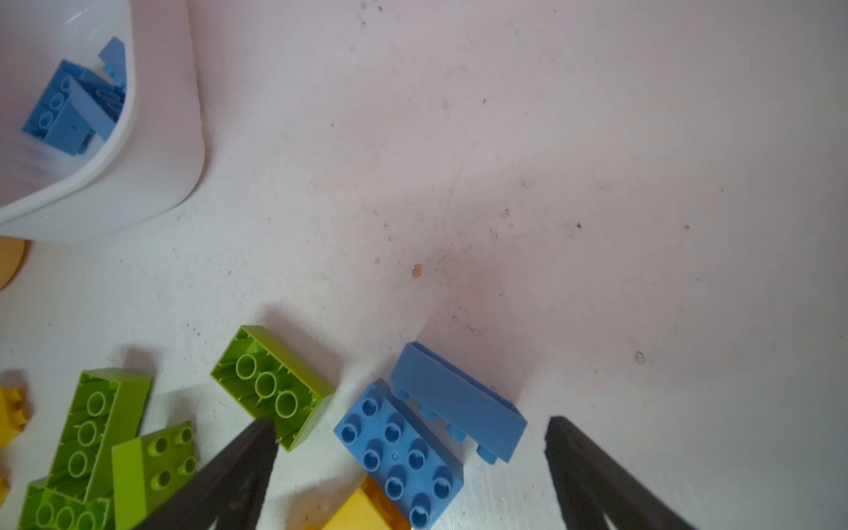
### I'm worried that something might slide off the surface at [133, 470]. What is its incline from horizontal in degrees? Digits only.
1

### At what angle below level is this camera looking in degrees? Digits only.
77

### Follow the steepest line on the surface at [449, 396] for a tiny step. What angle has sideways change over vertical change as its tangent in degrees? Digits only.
89

